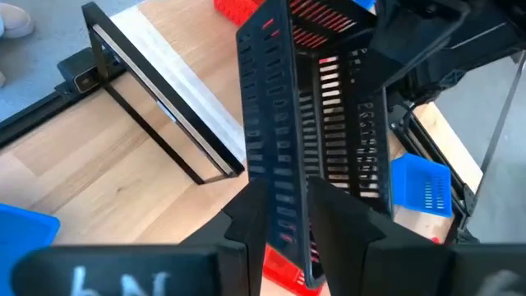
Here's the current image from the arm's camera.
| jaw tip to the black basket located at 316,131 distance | 12.6 cm |
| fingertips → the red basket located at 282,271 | 34.4 cm |
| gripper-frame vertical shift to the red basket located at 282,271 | 26.6 cm down |
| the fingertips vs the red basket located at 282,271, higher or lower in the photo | higher |
